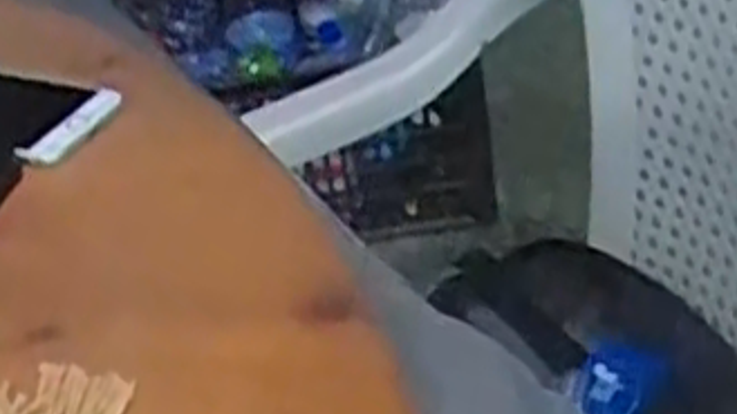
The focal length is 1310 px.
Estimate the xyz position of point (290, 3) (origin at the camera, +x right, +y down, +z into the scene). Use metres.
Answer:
(-0.094, -0.244, 1.573)

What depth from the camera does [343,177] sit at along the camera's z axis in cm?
161.9

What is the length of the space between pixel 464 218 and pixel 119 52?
0.942m

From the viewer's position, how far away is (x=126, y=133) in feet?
2.127

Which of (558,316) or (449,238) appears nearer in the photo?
(558,316)

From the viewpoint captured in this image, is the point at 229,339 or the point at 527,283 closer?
the point at 229,339

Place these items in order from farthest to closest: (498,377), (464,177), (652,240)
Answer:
1. (464,177)
2. (652,240)
3. (498,377)

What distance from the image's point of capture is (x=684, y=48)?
0.864 metres

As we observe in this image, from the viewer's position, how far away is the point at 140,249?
0.574 meters

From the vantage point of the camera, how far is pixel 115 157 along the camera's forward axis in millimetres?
636

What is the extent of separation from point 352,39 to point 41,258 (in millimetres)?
1000

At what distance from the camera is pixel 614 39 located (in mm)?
873

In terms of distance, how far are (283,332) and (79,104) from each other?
20.8cm

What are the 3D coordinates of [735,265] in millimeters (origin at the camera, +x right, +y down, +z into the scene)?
(252, 40, 890)

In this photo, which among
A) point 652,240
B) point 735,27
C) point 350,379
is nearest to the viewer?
point 350,379

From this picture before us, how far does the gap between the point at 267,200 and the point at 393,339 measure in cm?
10.2

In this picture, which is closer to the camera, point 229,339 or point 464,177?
point 229,339

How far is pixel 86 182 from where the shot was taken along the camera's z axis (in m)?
0.621

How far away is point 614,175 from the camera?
0.949 meters

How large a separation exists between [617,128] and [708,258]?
0.111m

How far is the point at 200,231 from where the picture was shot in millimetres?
576

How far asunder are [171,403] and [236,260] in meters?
0.075

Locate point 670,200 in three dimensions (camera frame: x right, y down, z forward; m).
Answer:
(0.212, -0.005, 0.912)
